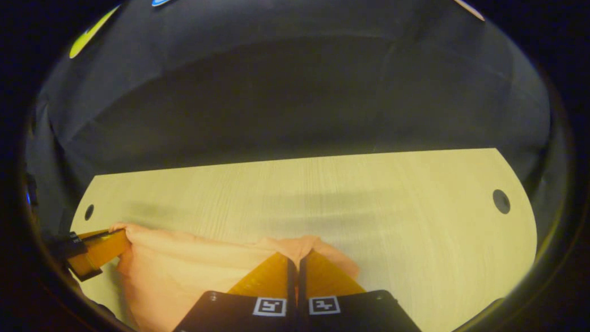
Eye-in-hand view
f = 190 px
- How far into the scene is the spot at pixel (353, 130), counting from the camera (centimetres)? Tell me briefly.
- From where the picture was taken, the spot at pixel (353, 130) is about 25.2cm away.
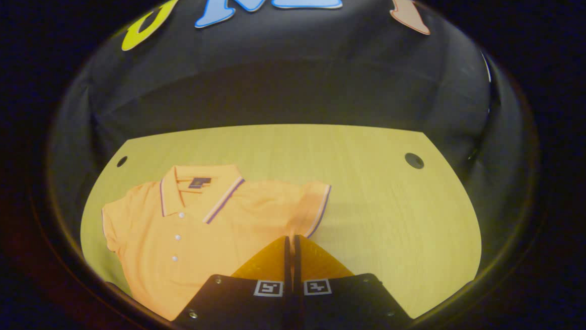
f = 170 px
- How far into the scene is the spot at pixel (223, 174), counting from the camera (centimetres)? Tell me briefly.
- From where the picture was taken, the spot at pixel (223, 174) is about 27.6cm away.
